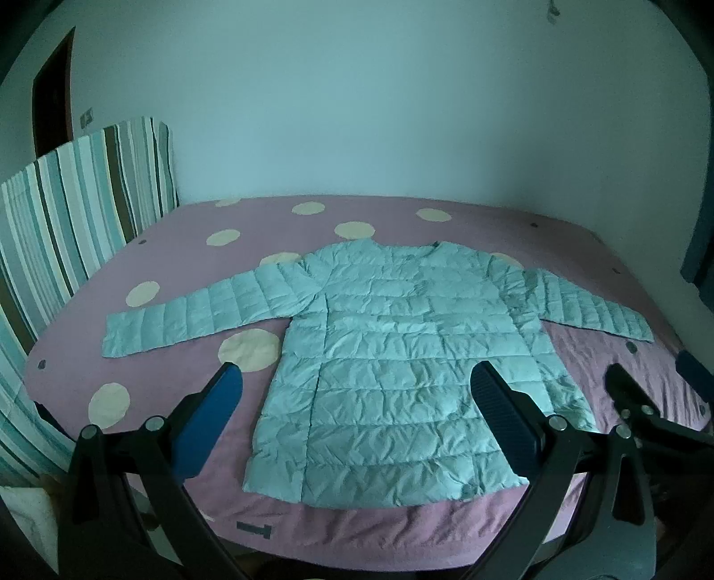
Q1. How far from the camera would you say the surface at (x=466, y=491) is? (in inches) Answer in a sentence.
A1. The depth of the surface at (x=466, y=491) is 6 in.

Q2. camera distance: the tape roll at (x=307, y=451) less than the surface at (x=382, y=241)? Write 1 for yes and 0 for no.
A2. I can't answer that: there isn't a tape roll in the photo.

